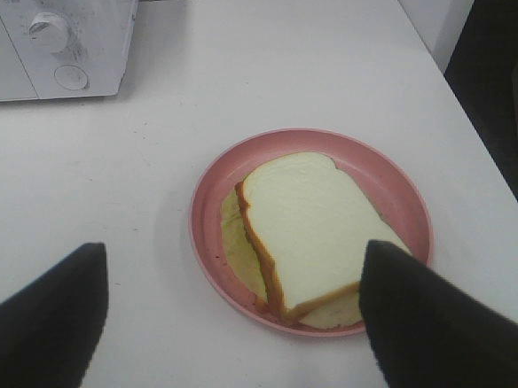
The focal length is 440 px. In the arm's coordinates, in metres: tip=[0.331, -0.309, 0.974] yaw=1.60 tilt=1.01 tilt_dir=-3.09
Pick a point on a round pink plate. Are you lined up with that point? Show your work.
Round pink plate: at (205, 205)
Where the gripper would land if lowered straight down: below the image
Error right in the image ≈ -0.028 m
Error up in the image ≈ 0.167 m
Image right, in the arm's axes = (cos(yaw), sin(yaw)) = (cos(1.60), sin(1.60)) = (-0.029, 1.000)
Image up, in the arm's axes = (-sin(yaw), cos(yaw)) = (-1.000, -0.029)
Move = error right · image right + error up · image up = -0.028 · (-0.029, 1.000) + 0.167 · (-1.000, -0.029) = (-0.166, -0.033) m
Goal = tip + move = (0.331, -0.309) + (-0.166, -0.033) = (0.165, -0.342) m
Distance to move = √((-0.166)² + (-0.033)²) = 0.169 m
Lined up (within 0.02 m)? 0.169 ≥ 0.02, so no
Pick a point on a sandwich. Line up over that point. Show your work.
Sandwich: at (305, 229)
Where the gripper would land if lowered straight down: below the image
Error right in the image ≈ 0.055 m
Error up in the image ≈ 0.117 m
Image right, in the arm's axes = (cos(yaw), sin(yaw)) = (cos(1.60), sin(1.60)) = (-0.029, 1.000)
Image up, in the arm's axes = (-sin(yaw), cos(yaw)) = (-1.000, -0.029)
Move = error right · image right + error up · image up = 0.055 · (-0.029, 1.000) + 0.117 · (-1.000, -0.029) = (-0.119, 0.052) m
Goal = tip + move = (0.331, -0.309) + (-0.119, 0.052) = (0.212, -0.257) m
Distance to move = √((-0.119)² + 0.052²) = 0.130 m
Lined up already (within 0.02 m)? 0.130 ≥ 0.02, so no
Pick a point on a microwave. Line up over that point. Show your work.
Microwave: at (40, 25)
Where the gripper would land if lowered straight down: below the image
Error right in the image ≈ -0.187 m
Error up in the image ≈ 0.318 m
Image right, in the arm's axes = (cos(yaw), sin(yaw)) = (cos(1.60), sin(1.60)) = (-0.029, 1.000)
Image up, in the arm's axes = (-sin(yaw), cos(yaw)) = (-1.000, -0.029)
Move = error right · image right + error up · image up = -0.187 · (-0.029, 1.000) + 0.318 · (-1.000, -0.029) = (-0.313, -0.196) m
Goal = tip + move = (0.331, -0.309) + (-0.313, -0.196) = (0.018, -0.505) m
Distance to move = √((-0.313)² + (-0.196)²) = 0.369 m
Lined up already (within 0.02 m)? 0.369 ≥ 0.02, so no
